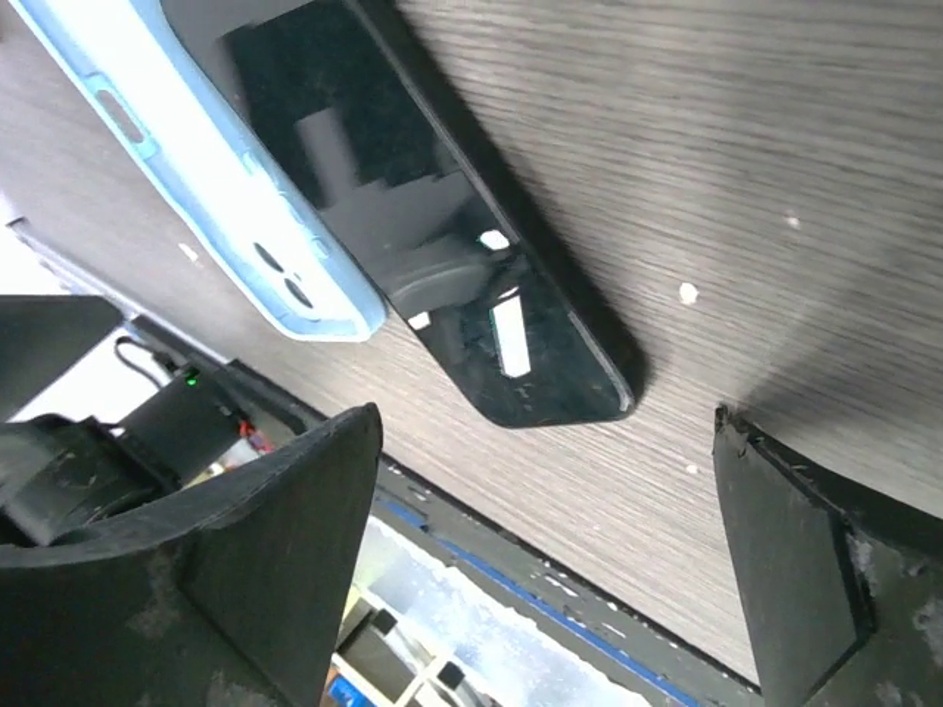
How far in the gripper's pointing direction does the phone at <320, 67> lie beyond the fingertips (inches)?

~2.2 inches.

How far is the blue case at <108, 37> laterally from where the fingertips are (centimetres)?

Left 13.7 centimetres.

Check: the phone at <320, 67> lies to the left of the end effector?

Yes.

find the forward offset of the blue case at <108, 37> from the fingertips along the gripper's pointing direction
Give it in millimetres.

~119 millimetres.

